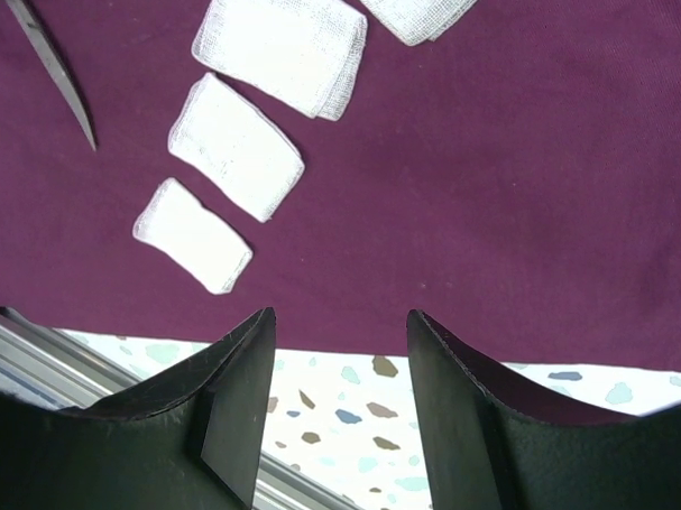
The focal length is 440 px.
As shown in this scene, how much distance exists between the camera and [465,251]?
21.6cm

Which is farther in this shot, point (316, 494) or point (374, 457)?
point (316, 494)

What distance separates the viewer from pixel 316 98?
203 millimetres

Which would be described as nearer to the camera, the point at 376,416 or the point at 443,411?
the point at 443,411

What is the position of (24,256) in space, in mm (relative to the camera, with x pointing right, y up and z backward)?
(-235, -1, -327)

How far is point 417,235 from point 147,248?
0.567 ft

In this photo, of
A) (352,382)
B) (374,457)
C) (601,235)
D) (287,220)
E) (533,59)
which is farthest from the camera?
(374,457)

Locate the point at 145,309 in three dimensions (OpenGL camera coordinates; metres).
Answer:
(-0.138, -0.039, -0.310)

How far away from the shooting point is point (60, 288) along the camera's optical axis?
1.084 feet

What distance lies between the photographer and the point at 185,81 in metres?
0.221

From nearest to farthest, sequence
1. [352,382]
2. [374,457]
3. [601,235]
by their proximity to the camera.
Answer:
[601,235] → [352,382] → [374,457]

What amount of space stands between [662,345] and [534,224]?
3.36 inches

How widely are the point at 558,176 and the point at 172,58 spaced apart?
0.189m

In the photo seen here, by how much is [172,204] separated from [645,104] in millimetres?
234

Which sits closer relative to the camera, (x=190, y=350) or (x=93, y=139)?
(x=93, y=139)

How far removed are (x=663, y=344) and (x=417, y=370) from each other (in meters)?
0.149

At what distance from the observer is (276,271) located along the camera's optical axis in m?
0.258

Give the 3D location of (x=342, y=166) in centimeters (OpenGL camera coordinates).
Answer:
(0.1, 4.3, -21.6)

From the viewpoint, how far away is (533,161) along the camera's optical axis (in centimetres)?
18.8

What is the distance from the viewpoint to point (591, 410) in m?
0.068

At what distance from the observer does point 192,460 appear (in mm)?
68

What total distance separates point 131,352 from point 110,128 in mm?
179

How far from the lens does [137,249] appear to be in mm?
285
